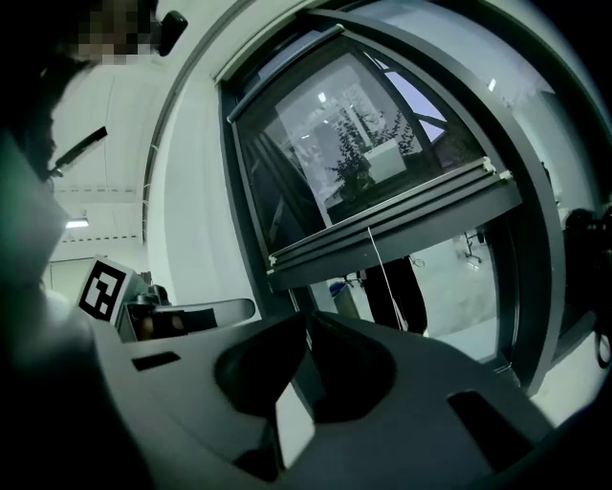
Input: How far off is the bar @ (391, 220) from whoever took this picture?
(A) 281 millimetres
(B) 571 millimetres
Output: A
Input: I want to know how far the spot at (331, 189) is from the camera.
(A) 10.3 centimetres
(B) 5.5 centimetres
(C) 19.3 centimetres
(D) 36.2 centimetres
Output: D
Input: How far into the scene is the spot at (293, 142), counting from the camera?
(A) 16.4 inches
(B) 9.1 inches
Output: A
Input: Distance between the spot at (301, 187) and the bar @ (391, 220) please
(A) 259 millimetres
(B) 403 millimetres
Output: A
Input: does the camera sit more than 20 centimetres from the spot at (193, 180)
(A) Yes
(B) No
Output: A
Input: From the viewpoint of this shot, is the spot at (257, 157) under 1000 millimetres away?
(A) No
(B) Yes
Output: B
